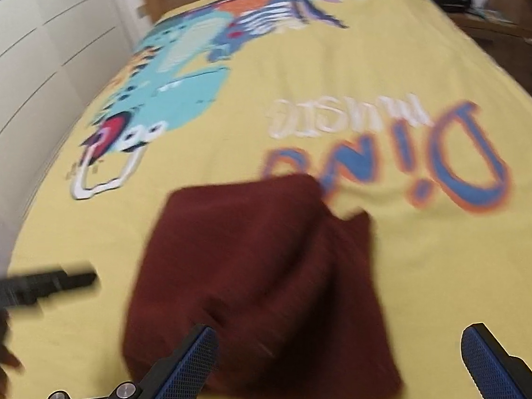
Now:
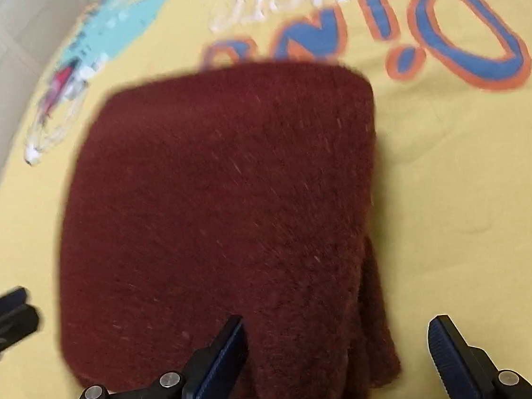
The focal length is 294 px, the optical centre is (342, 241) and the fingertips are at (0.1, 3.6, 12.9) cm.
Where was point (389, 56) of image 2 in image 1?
[409, 186]
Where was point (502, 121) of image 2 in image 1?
[485, 237]
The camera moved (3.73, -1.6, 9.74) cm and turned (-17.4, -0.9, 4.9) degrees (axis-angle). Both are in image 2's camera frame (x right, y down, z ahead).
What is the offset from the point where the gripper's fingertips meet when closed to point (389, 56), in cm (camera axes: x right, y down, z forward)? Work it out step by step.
Match in image 1: (409, 186)
Lens distortion: too large to triangulate
Depth by eye ≈ 21.5 cm
Right of the camera ≈ 4.1 cm
Down from the camera ≈ -16.0 cm
From the fingertips = (right, down, depth) - fingertips = (4.1, -16.0, 21.5) - (0.1, 3.6, 12.9) = (4.0, -19.6, 8.6) cm
Between the fingers? no
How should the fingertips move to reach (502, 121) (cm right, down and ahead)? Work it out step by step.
Match in image 1: (485, 237)
Lens distortion: too large to triangulate
Depth by eye ≈ 19.6 cm
Right of the camera ≈ 12.9 cm
Down from the camera ≈ -9.6 cm
From the fingertips = (right, down, depth) - fingertips = (12.9, -9.6, 19.6) - (0.1, 3.6, 12.9) = (12.8, -13.2, 6.7) cm
Between the fingers? no
